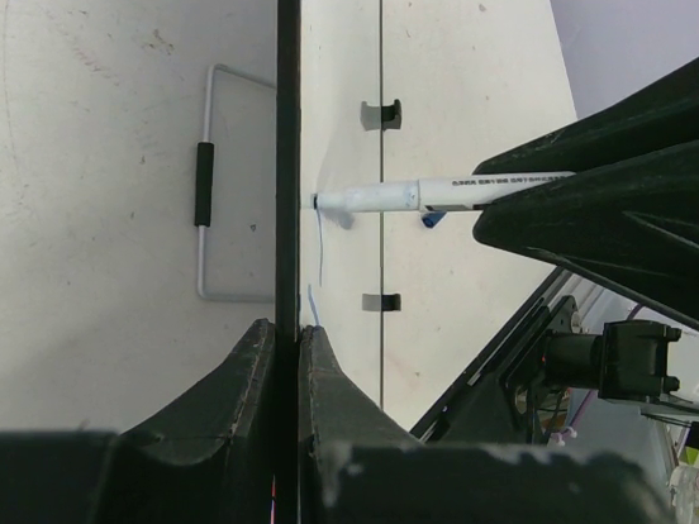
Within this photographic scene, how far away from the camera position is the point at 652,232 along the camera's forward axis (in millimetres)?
151

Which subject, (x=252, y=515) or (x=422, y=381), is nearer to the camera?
(x=252, y=515)

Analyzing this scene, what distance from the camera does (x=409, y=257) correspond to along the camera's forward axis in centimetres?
48.7

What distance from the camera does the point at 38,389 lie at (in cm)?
26.3

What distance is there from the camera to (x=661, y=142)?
154mm

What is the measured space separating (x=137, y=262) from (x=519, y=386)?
453mm

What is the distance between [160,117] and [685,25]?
0.67 m

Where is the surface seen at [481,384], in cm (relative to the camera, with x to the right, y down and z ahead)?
(13.2, 12.3, 55.9)

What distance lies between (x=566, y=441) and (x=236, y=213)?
21.20 inches

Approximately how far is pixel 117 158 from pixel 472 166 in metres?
0.37

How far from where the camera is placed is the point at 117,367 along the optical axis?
0.29 metres

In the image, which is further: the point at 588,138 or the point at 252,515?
the point at 588,138

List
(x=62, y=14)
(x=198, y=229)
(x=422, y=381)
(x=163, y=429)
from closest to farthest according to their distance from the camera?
(x=163, y=429) < (x=62, y=14) < (x=198, y=229) < (x=422, y=381)

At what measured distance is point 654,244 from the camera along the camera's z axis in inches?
6.11

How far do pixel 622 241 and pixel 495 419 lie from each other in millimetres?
460

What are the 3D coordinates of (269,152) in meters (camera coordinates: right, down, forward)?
(-0.057, -0.076, 0.380)

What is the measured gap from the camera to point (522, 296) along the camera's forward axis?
2.071 feet

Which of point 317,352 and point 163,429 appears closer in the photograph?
point 163,429

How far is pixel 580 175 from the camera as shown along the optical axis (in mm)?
148

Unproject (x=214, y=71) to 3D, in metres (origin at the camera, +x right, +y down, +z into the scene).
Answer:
(-0.088, -0.123, 0.351)

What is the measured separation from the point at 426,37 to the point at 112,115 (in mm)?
330

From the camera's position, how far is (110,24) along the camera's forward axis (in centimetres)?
30.3

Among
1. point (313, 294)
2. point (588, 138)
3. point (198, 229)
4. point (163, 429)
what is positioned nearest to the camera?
point (163, 429)
